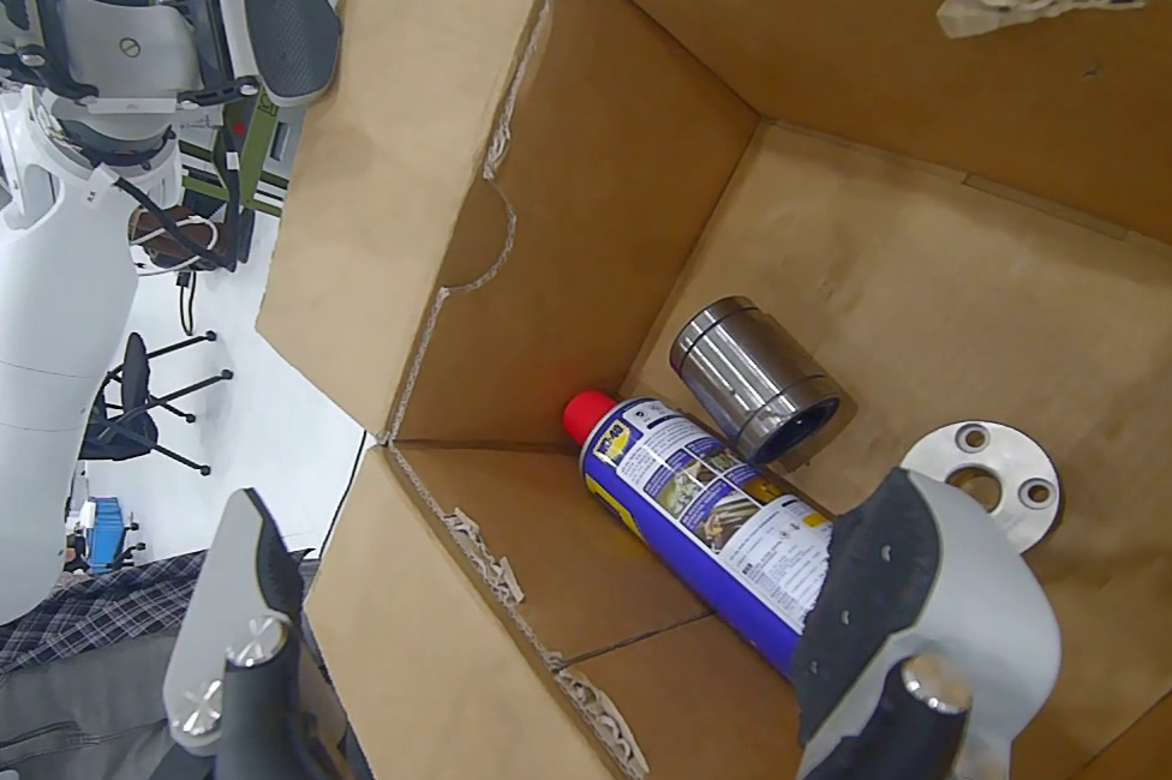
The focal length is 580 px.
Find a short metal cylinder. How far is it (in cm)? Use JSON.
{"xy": [758, 382], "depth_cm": 25.6}
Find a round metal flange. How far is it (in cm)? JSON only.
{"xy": [987, 484], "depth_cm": 22.1}
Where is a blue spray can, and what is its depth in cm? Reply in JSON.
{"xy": [710, 516], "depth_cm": 25.8}
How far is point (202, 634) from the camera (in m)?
0.086
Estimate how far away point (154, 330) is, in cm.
329.1
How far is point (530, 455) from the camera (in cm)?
34.1
